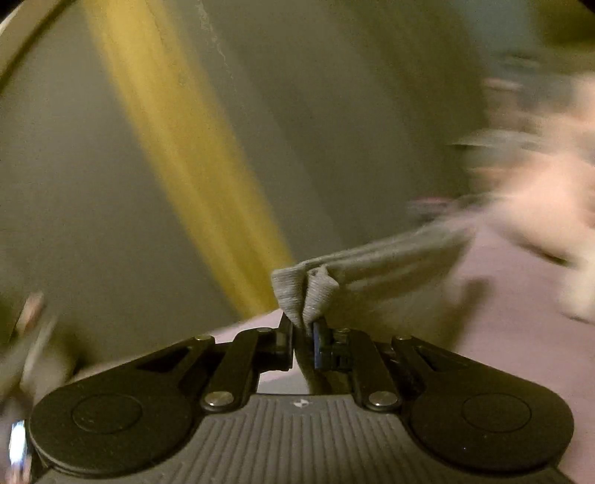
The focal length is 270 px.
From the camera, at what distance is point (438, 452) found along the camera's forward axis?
0.127ft

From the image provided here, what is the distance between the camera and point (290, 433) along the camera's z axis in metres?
0.05

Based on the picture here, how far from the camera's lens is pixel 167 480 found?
32 mm

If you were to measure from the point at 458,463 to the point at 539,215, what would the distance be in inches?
15.06

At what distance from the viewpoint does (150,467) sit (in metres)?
0.03

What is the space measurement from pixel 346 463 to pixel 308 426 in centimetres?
1.3

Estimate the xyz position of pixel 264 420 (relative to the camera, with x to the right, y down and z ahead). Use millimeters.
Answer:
(-8, 34, 52)

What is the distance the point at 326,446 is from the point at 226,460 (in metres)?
0.02

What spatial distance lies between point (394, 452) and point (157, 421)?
0.160 ft

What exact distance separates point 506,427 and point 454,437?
0.01m

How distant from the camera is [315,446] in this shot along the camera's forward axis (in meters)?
0.04

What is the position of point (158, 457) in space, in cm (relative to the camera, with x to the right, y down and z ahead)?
(-2.7, 3.6, 3.6)

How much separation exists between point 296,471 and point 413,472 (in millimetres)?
21

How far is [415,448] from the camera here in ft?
0.14

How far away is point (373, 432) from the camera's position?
0.157 feet

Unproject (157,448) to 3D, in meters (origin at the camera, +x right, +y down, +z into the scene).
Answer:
(-0.028, 0.036, 0.038)

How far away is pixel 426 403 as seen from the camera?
0.05 m

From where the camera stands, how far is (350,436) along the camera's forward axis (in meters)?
0.05
